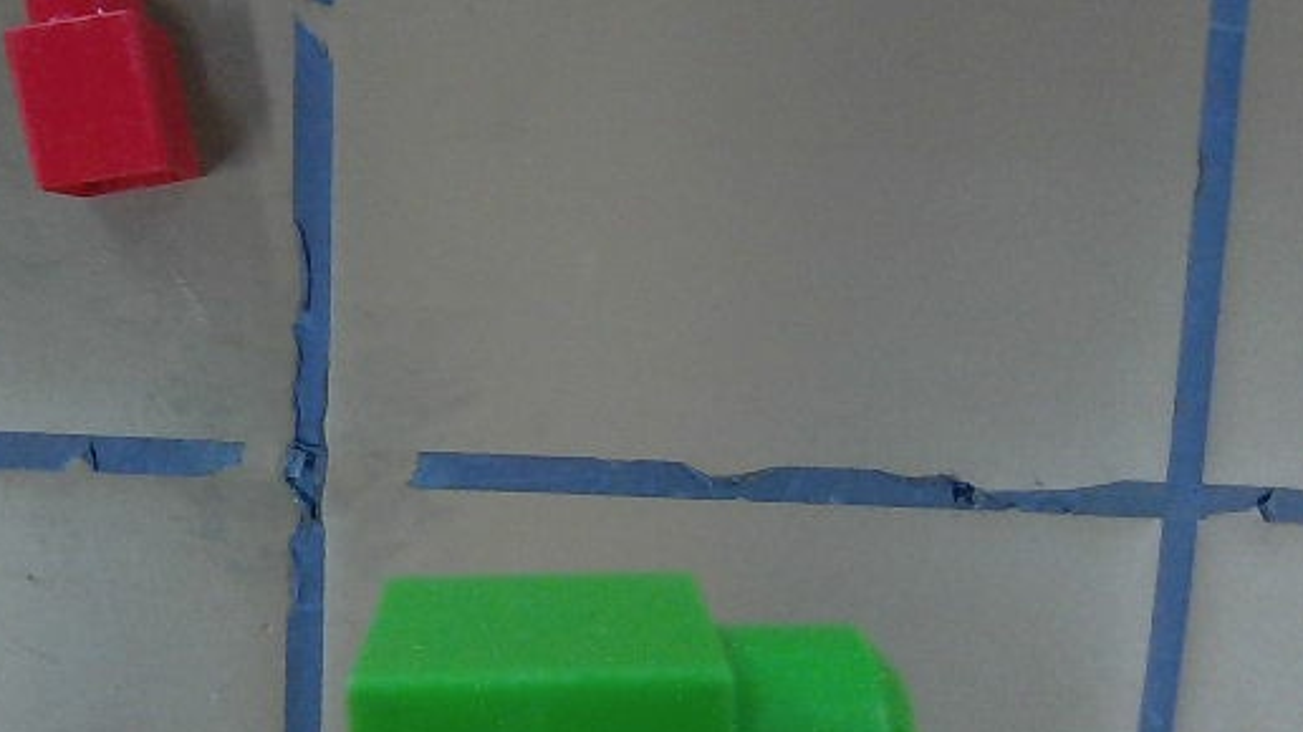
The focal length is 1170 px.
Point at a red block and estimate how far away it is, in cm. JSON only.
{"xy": [94, 61], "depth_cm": 26.9}
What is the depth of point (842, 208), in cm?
30.8
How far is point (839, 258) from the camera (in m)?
0.310
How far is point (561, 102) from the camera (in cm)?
30.3
